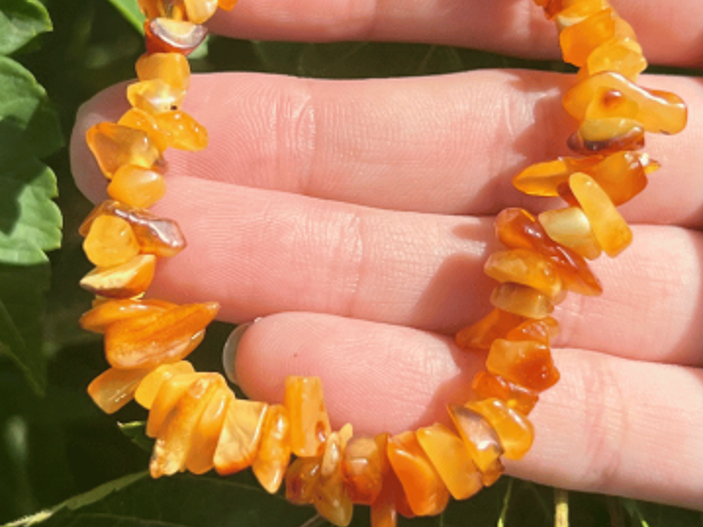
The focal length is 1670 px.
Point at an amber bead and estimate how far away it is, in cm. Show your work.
Pixel: (157, 335)
Opposite edges: (104, 353), (216, 312)
Size in the image = sqrt((216 - 104)^2 + (353 - 312)^2) = 119 px
Physical size ≈ 1.5 cm
Depth = focal length * physical size / size in the image = 1670 * 1.5 / 119 = 21.1 cm
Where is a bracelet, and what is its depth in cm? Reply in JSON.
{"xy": [521, 234], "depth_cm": 21.0}
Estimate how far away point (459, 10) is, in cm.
22.6
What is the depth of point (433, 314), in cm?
22.4
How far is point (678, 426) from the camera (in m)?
0.214
